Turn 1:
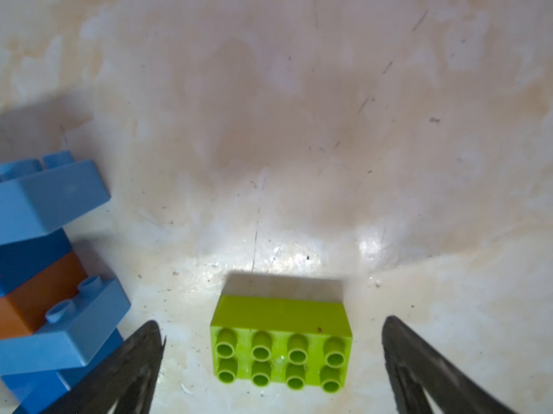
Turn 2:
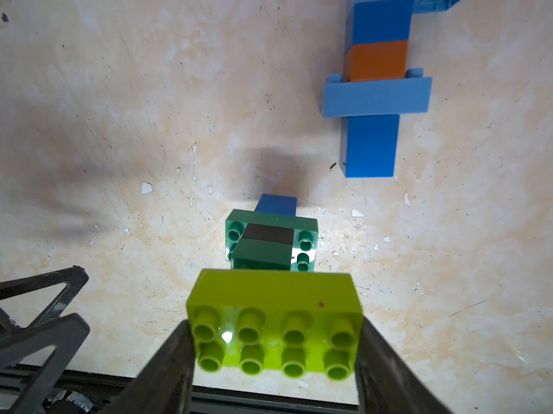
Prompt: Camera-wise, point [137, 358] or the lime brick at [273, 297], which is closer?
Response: lime brick at [273, 297]

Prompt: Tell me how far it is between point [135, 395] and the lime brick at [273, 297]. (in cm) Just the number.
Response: 4.7

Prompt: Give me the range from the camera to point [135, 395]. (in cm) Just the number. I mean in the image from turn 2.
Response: 6.3

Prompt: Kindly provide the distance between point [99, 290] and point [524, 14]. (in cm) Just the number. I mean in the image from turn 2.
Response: 44.6

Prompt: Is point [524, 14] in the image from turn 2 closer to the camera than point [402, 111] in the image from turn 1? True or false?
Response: false

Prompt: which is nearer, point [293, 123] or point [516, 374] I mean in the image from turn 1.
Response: point [293, 123]

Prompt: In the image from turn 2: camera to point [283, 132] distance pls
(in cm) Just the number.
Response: 19.0

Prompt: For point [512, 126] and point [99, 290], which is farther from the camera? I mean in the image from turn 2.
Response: point [99, 290]

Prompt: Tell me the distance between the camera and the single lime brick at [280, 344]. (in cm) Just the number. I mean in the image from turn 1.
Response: 10.9

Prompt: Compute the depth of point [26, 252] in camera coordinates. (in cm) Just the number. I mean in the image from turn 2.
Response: 27.3

